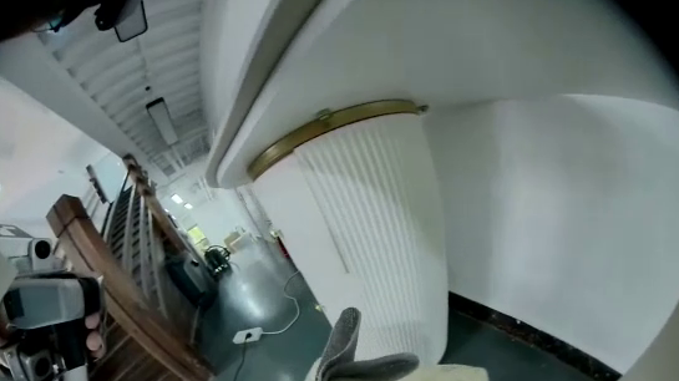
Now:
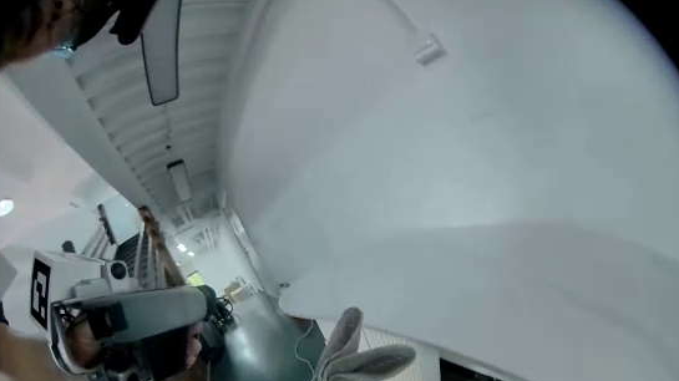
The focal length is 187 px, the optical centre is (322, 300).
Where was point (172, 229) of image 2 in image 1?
[163, 179]
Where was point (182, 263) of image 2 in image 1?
[179, 216]
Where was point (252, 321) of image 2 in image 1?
[248, 268]
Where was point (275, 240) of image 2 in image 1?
hidden
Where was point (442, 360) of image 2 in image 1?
[452, 294]
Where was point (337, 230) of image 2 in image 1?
hidden
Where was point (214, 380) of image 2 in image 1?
[202, 324]
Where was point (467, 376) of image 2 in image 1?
[483, 317]
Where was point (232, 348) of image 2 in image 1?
[225, 293]
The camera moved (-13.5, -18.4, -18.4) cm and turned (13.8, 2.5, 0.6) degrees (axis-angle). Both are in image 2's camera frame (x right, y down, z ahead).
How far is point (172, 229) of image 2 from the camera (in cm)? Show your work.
Match in image 1: (163, 179)
Lens distortion: too large to triangulate
Estimated depth ≈ 356.0 cm
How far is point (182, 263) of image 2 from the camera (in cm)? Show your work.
Match in image 1: (179, 216)
Lens distortion: too large to triangulate
Estimated depth ≈ 417.3 cm
